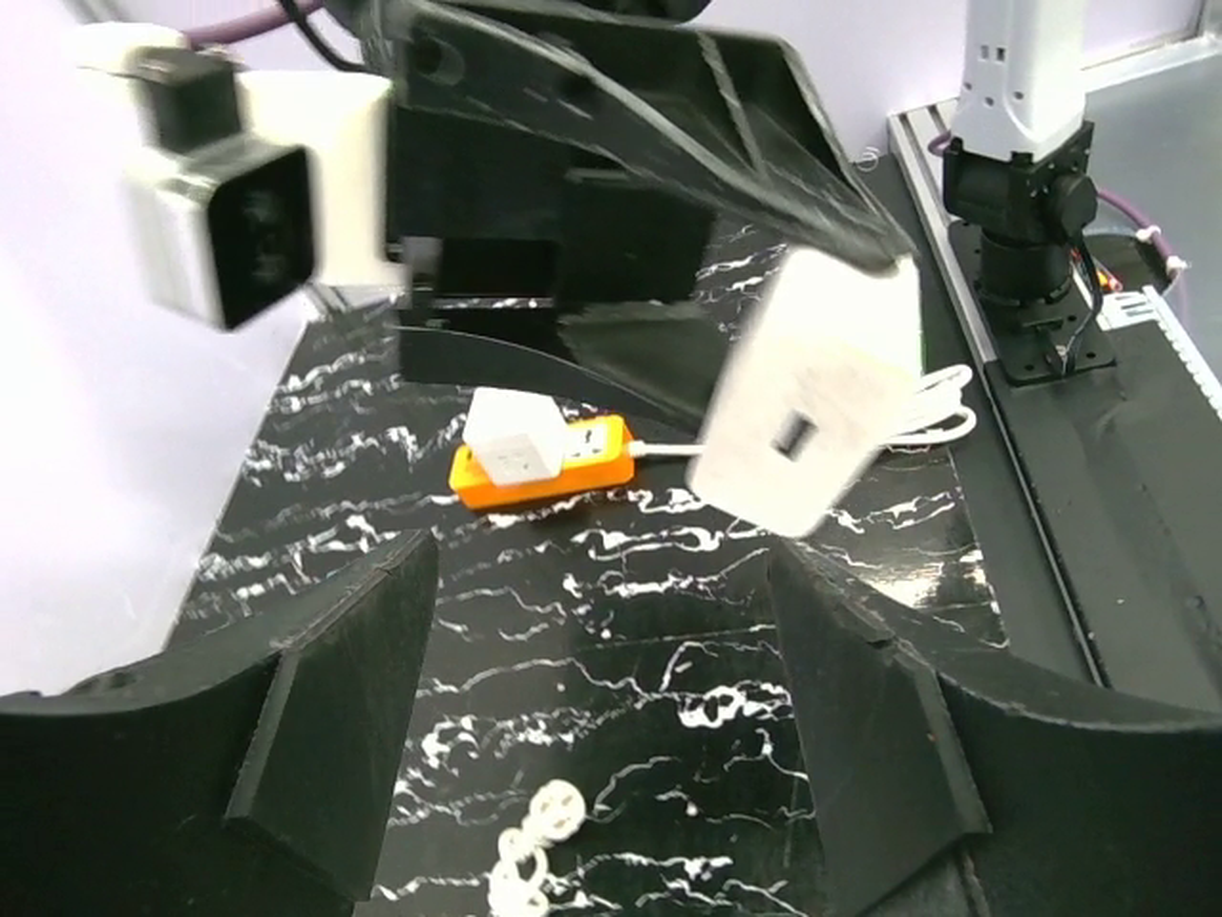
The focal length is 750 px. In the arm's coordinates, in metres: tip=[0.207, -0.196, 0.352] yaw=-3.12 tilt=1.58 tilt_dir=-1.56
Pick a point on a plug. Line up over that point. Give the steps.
Plug: pixel (516, 434)
Where the gripper would land: (840, 901)
Error right in the image ≈ -0.171 m
Error up in the image ≈ 0.310 m
Image right, in the arm's axes = (cos(yaw), sin(yaw)) = (cos(-3.12), sin(-3.12)) = (-1.000, -0.022)
Image up, in the arm's axes = (-sin(yaw), cos(yaw)) = (0.022, -1.000)
Move = error right × image right + error up × image up = -0.171 × (-1.000, -0.022) + 0.310 × (0.022, -1.000) = (0.178, -0.306) m
Target = tip + move = (0.207, -0.196) + (0.178, -0.306) = (0.385, -0.502) m
Length of the move = √(0.178² + (-0.306)²) = 0.354 m
Lined up before the move (within 0.02 m)? 0.354 ≥ 0.02, so no
